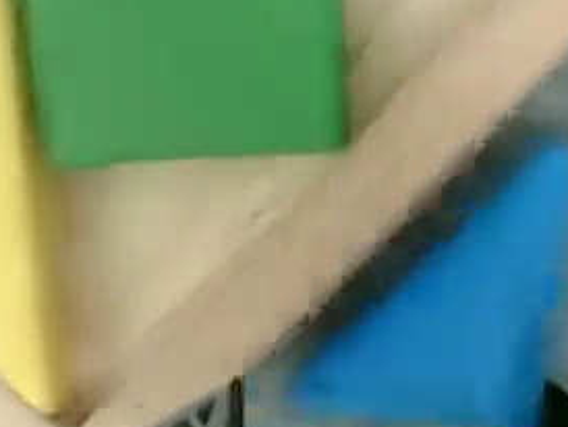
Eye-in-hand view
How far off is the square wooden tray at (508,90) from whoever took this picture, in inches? 4.3
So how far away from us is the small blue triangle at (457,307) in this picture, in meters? 0.112
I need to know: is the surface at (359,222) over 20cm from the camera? no
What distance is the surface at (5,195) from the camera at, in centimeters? 11.8
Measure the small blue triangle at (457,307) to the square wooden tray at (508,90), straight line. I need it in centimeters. 2.6
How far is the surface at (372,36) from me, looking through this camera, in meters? 0.115
